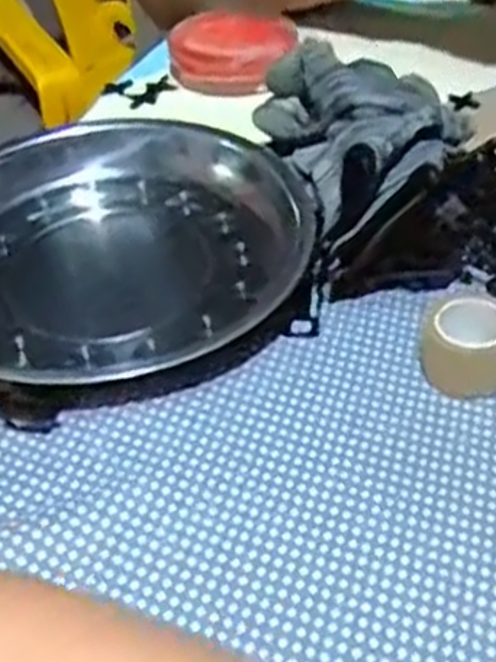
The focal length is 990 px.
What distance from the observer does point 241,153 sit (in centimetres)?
46.3

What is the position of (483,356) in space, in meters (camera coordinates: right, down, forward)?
(0.091, 0.010, 0.377)

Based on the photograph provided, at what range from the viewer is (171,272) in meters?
0.448

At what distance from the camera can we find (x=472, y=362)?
380mm

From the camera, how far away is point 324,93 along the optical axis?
47.9 cm

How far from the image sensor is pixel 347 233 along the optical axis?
41.6cm

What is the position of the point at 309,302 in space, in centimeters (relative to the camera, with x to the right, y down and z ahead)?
(2.7, -1.2, 43.0)

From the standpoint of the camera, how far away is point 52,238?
48.0 centimetres

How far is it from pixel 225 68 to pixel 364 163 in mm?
232

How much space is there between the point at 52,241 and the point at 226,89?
173 mm

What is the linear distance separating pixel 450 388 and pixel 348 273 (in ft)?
0.243

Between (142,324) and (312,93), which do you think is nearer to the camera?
(142,324)

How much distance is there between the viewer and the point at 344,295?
439 millimetres

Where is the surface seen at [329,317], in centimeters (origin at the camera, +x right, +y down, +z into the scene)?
(3.6, -0.6, 43.2)

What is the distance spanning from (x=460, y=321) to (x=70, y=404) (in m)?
0.160

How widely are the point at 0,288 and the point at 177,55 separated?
0.709ft

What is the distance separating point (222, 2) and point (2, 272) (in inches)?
11.12

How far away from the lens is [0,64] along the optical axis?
235.3 cm

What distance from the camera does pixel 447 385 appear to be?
38.6 centimetres
